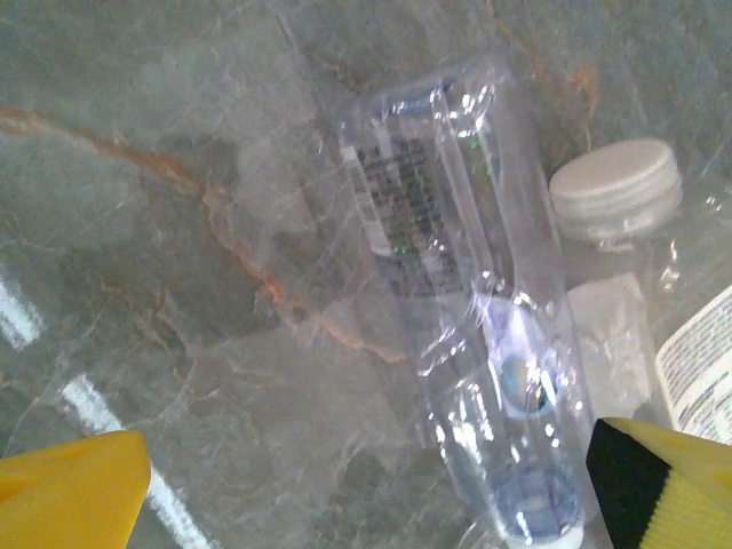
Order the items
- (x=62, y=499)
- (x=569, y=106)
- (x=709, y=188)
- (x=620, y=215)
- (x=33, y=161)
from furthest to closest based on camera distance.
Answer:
(x=709, y=188) → (x=569, y=106) → (x=620, y=215) → (x=33, y=161) → (x=62, y=499)

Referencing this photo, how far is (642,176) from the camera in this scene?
144 millimetres

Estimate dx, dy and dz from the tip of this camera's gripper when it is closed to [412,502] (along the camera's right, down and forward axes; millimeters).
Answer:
(21, 63, 100)

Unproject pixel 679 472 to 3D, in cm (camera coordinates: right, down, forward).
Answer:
(4.8, 3.0, 6.7)

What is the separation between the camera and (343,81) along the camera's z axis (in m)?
0.148

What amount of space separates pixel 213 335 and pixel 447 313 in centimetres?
8.1

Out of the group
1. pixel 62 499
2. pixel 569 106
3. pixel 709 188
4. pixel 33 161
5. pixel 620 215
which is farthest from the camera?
pixel 709 188

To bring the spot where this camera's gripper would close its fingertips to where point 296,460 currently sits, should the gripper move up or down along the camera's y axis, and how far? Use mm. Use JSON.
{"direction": "down", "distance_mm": 35}

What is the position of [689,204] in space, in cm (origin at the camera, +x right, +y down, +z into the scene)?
(16.0, -3.5, 21.6)

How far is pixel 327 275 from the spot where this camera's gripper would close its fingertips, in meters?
0.075

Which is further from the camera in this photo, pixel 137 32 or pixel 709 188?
pixel 709 188

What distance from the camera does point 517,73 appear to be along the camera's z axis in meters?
0.169

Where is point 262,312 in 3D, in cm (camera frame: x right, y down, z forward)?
(-3.3, 1.3, 15.4)

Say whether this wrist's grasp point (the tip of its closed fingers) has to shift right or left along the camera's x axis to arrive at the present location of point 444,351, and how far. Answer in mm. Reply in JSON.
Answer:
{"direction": "right", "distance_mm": 30}

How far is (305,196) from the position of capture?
15.1 cm

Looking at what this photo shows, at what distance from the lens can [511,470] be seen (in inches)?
7.42

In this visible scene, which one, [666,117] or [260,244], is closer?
[260,244]

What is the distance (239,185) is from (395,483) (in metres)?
0.135

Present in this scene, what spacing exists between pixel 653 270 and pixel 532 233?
4.7 centimetres

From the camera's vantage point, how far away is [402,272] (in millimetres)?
145

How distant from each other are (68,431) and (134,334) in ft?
0.121

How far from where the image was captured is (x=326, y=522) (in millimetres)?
180

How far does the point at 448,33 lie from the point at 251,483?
177 millimetres

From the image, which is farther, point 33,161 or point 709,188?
point 709,188

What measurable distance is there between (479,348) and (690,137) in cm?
14.7

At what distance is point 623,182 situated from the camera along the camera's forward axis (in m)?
0.146

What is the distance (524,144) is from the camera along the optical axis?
0.579 feet
